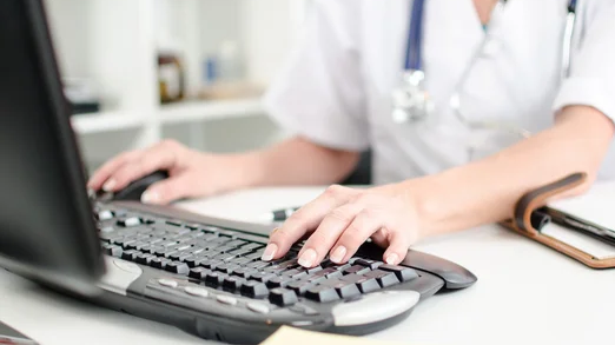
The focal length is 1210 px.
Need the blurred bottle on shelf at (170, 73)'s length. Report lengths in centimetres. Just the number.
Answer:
8.6
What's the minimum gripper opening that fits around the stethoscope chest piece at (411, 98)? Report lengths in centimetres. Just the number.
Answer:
4.9
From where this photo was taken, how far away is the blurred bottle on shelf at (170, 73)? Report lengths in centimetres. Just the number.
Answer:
168.6
